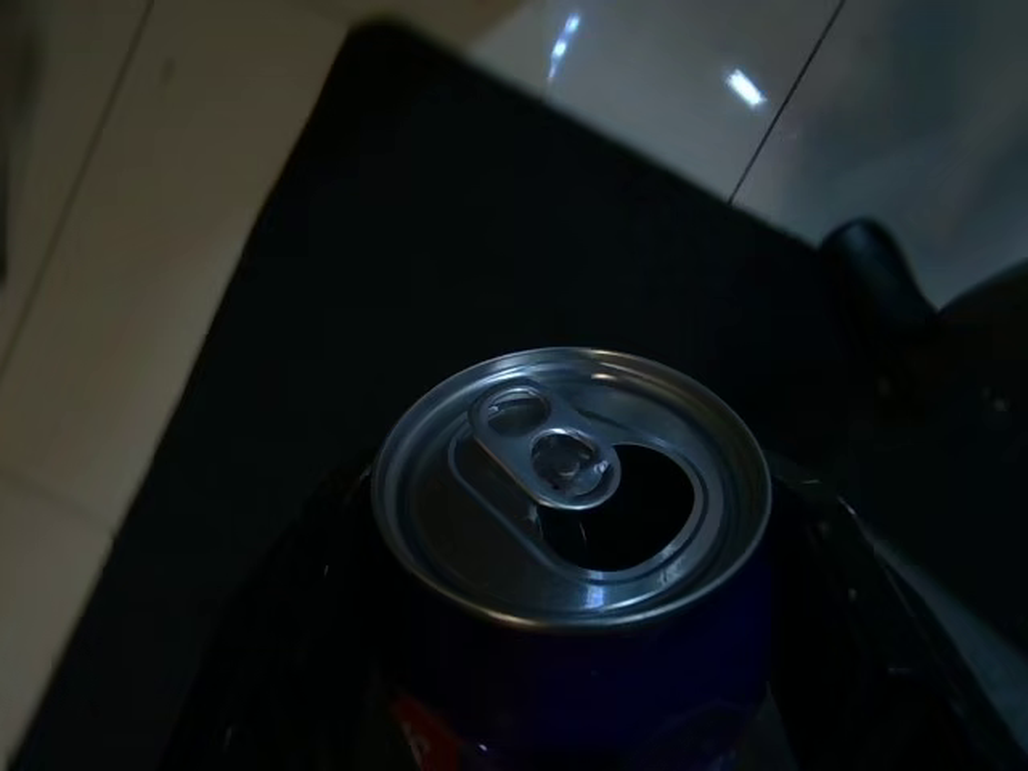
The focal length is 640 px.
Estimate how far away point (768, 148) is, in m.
0.578
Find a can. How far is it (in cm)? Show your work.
Location: (572, 498)
Edge pixels: (394, 559), (763, 559)
Size in pixels = 763 - 394 = 369 px
Physical size ~ 4.2 cm
Distance = focal length * physical size / size in pixels = 640 * 4.2 / 369 = 7.3 cm
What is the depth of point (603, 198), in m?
0.572
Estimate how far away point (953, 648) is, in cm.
6.4
